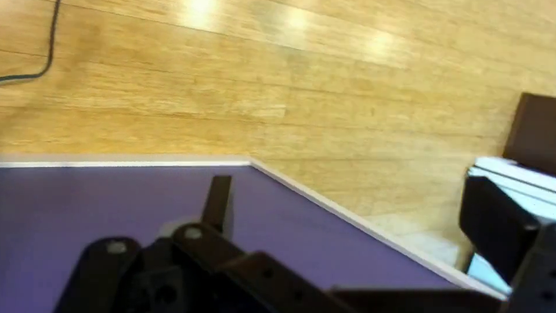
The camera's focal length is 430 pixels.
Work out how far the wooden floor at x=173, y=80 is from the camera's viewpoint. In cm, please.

130.0 centimetres.

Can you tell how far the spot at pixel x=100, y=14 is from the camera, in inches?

44.3 inches.

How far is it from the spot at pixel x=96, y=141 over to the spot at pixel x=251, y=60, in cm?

56.5 centimetres.

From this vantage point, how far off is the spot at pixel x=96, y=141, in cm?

122.5 centimetres.

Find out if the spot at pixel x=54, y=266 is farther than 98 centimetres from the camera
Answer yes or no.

No.

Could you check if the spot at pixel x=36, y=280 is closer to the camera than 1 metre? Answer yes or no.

Yes.

